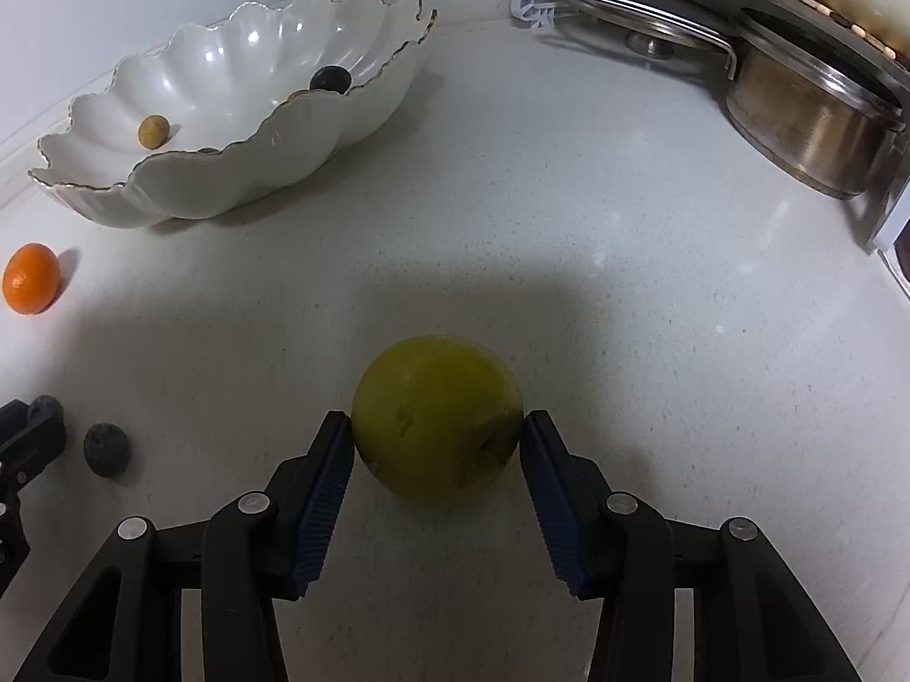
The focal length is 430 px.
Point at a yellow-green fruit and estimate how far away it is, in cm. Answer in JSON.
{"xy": [436, 403], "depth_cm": 10.2}
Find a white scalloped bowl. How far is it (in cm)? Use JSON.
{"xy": [250, 110], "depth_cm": 28.3}
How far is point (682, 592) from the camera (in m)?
0.100
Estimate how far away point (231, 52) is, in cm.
30.0
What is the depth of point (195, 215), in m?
0.183
